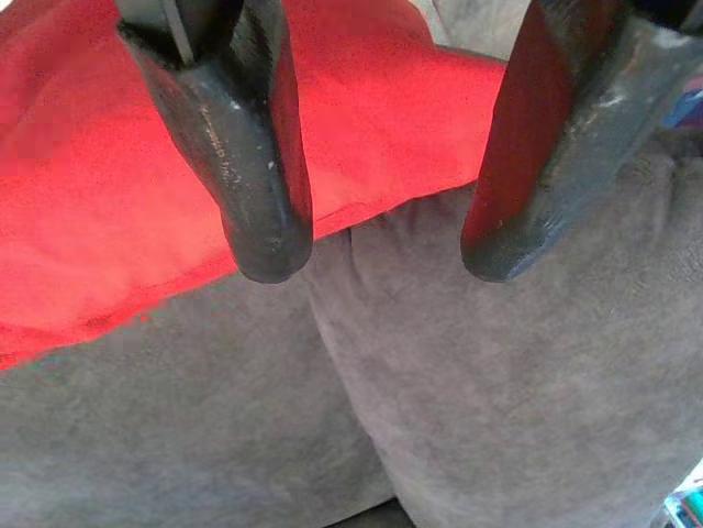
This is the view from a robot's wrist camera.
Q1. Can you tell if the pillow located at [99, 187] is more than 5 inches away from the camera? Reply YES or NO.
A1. YES

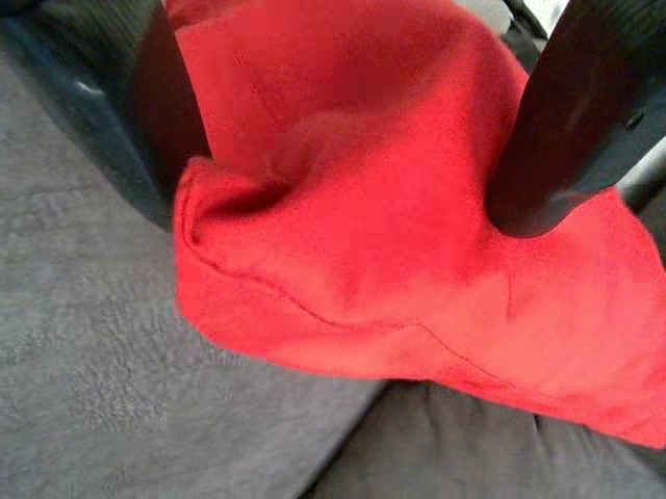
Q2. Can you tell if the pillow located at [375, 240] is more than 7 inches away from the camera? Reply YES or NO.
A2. NO

